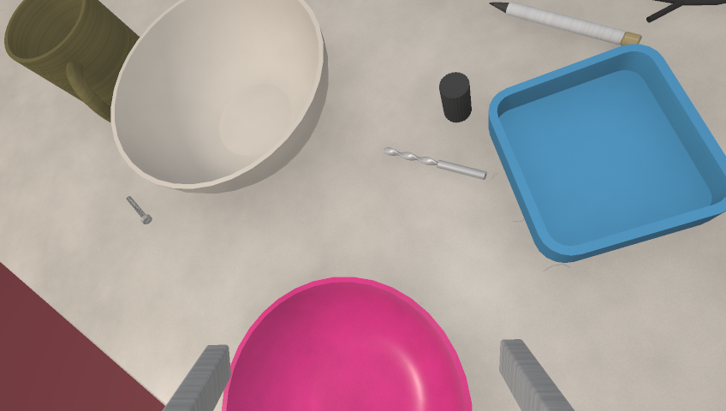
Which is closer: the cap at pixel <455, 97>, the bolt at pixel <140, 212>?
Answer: The nearer one is the cap.
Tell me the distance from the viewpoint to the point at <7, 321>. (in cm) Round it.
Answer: 137 centimetres, roughly.
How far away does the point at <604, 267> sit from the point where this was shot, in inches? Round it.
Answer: The camera is 10 inches from the point at <604, 267>.
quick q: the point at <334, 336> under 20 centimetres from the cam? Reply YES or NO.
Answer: NO
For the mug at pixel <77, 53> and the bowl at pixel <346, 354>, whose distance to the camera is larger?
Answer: I think the mug.
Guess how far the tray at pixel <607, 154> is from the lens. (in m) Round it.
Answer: Roughly 0.26 metres.
